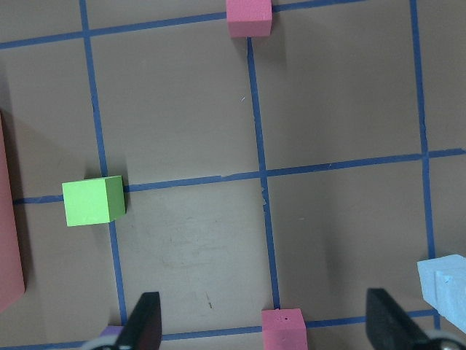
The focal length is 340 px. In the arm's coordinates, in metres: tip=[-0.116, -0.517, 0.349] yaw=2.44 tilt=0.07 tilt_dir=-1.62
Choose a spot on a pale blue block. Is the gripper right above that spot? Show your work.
Pale blue block: pixel (450, 281)
Where the gripper would land: (252, 200)
Offset right in the picture: about 0.257 m
Offset up in the picture: about -0.096 m
Picture right, in the arm's axes = (cos(yaw), sin(yaw)) = (cos(2.44), sin(2.44)) = (-0.764, 0.645)
Picture up, in the arm's axes = (-sin(yaw), cos(yaw)) = (-0.645, -0.764)
Move = offset right * picture right + offset up * picture up = 0.257 * (-0.764, 0.645) + (-0.096) * (-0.645, -0.764) = (-0.134, 0.239) m
Goal = tip + move = (-0.116, -0.517) + (-0.134, 0.239) = (-0.250, -0.278) m
Length of the move = sqrt((-0.134)^2 + 0.239^2) = 0.274 m
Lined up (within 0.02 m)? 0.274 >= 0.02, so no
